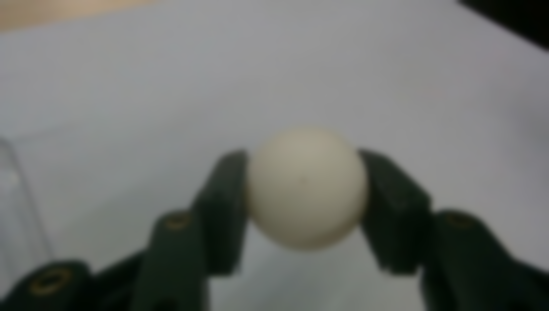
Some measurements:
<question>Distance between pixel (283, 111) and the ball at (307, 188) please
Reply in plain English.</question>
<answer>approx 7.1 in</answer>
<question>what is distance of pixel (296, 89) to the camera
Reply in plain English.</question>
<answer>That's 10.1 in.</answer>
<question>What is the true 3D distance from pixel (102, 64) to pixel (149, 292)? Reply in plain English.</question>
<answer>My estimate is 9.5 in.</answer>
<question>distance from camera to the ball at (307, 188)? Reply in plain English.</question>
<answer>Approximately 2.6 in.</answer>
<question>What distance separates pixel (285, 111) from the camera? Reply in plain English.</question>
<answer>Maybe 9.4 in.</answer>
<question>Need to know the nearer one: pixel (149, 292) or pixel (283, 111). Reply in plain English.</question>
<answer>Pixel (149, 292), by the look of it.</answer>
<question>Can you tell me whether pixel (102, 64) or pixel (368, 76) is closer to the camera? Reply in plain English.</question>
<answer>The nearer one is pixel (102, 64).</answer>
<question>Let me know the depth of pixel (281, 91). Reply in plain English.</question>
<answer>The camera is 9.9 in from pixel (281, 91).</answer>
